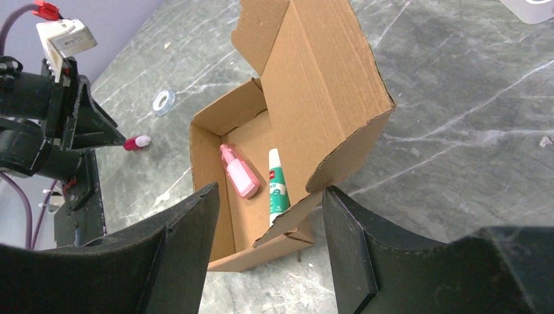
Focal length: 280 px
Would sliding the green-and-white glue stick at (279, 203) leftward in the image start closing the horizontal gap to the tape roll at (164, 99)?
Yes.
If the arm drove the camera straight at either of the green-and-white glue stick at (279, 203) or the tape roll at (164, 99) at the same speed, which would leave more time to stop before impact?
The tape roll.
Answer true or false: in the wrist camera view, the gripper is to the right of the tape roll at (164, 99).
True.
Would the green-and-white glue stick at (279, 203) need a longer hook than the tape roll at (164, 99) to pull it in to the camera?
No.
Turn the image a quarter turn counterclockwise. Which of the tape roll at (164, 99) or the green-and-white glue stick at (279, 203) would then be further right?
The green-and-white glue stick.
